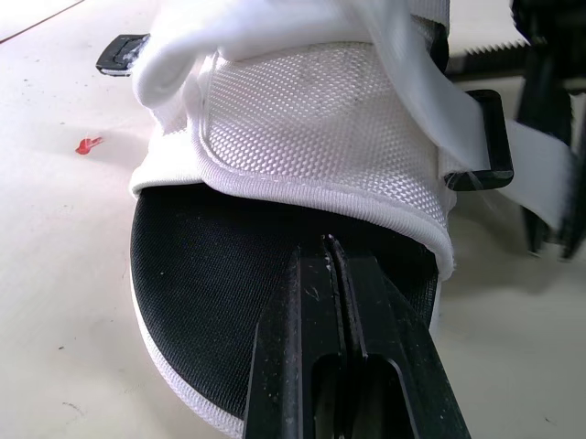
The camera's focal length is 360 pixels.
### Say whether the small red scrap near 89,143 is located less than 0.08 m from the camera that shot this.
No.

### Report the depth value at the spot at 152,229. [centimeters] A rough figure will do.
12 cm.

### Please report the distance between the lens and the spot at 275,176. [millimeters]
86 mm.

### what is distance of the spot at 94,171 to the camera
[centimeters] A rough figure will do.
15 cm.

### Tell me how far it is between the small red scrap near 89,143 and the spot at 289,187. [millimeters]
129 mm.

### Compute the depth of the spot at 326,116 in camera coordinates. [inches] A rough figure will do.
4 in.

